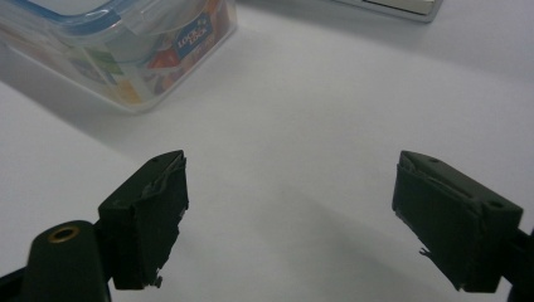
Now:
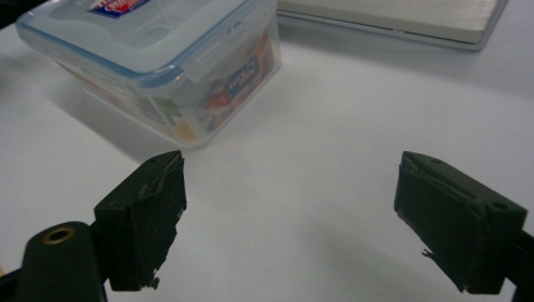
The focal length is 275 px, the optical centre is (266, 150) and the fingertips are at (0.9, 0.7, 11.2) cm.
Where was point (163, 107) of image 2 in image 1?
[99, 62]
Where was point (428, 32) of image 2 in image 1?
[383, 1]
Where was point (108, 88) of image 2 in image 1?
[28, 35]
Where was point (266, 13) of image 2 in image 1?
out of view
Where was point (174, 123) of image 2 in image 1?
[115, 83]
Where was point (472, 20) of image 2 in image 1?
out of view
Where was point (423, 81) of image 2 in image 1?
[377, 49]
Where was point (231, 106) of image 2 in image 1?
[181, 67]
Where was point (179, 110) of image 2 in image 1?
[120, 66]
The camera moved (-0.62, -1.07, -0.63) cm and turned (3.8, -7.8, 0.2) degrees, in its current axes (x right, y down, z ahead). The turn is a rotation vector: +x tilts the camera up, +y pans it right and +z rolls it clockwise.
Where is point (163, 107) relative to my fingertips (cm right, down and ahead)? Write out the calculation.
In image 1: (99, 62)
Lens distortion: small
With the camera's turn undone = (99, 62) rotated by (-3.8, 7.8, -0.2) degrees = (149, 87)
Parallax in y = 87 - 107 = -20 px
Pixels from centre = 87 - 150 = -63 px
Depth = (focal length * move down - pixels from centre * move ahead) / parallax = (275 * (-1.07) - (-63) * (-0.63)) / (-20) = (-294.25 - 39.69) / (-20) = -333.94 / (-20) = 16.7 cm
Right of the camera = (x - centre x) * depth / focal length = (163 - 266) * 16.7 / 275 = -6.3 cm
Down from the camera = (y - centre y) * depth / focal length = (107 - 150) * 16.7 / 275 = -2.6 cm
Offset = (right, down, depth) - fingertips = (-6.3, -2.6, 16.7) - (0.9, 0.7, 11.2) = (-7.2, -3.3, 5.5) cm
Is that point where the fingertips would close? no
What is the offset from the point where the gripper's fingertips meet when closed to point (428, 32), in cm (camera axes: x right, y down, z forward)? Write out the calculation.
In image 1: (383, 1)
Lens distortion: small
With the camera's turn undone = (383, 1) rotated by (-3.8, 7.8, -0.2) degrees = (425, 14)
Parallax in y = 14 - 32 = -18 px
Pixels from centre = 14 - 150 = -136 px
Depth = (focal length * move down - pixels from centre * move ahead) / parallax = (275 * (-1.07) - (-136) * (-0.63)) / (-18) = (-294.25 - 85.68) / (-18) = -379.93 / (-18) = 21.1 cm
Right of the camera: about 12.6 cm
Down from the camera: about -9.2 cm
Offset = (right, down, depth) - fingertips = (12.6, -9.2, 21.1) - (0.9, 0.7, 11.2) = (11.7, -9.9, 9.9) cm
Is that point where the fingertips would close? no
